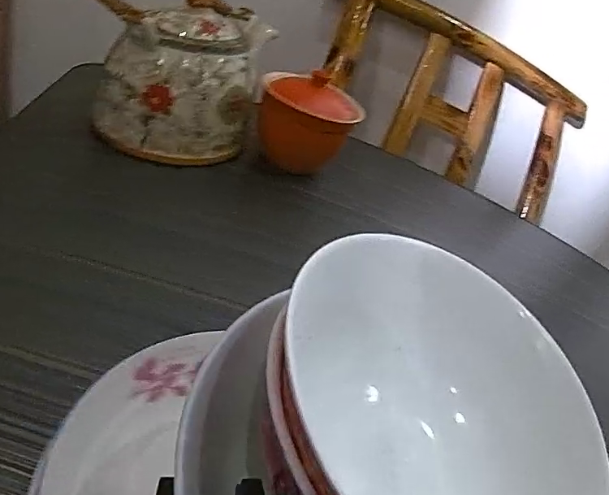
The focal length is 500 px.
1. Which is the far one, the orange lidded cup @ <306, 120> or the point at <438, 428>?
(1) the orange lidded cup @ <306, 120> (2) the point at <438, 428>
1
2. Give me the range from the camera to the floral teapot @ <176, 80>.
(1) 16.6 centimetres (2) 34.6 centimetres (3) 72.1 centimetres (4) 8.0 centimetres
2
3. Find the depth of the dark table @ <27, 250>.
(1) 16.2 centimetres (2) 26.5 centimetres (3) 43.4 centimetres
2
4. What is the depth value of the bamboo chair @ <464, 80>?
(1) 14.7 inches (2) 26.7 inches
2
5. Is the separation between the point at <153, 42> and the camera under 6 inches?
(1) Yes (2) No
2
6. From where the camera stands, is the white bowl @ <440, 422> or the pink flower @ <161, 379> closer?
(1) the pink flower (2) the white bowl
2
